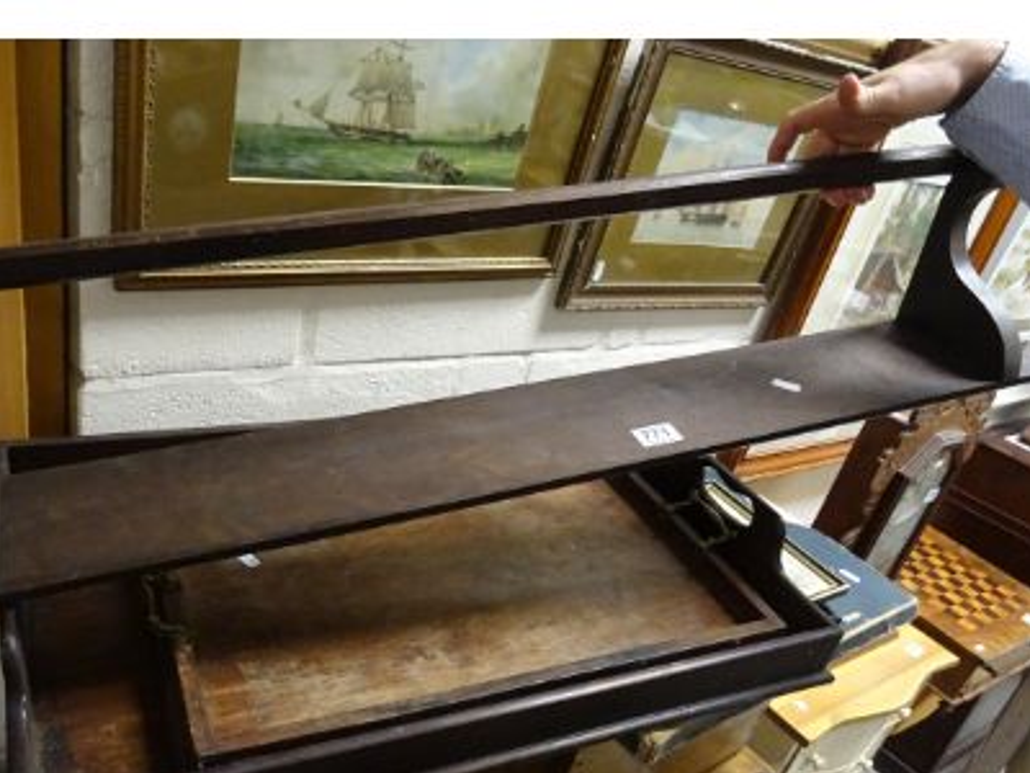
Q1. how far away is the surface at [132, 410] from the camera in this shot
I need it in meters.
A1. 1.277

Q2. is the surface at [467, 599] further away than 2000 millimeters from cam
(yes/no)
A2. no

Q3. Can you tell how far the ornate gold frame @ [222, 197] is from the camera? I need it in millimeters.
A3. 1179

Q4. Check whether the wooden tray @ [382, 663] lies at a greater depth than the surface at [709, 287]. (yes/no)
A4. no

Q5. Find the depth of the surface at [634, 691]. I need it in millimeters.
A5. 1111

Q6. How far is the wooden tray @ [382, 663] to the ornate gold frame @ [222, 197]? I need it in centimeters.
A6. 44.8

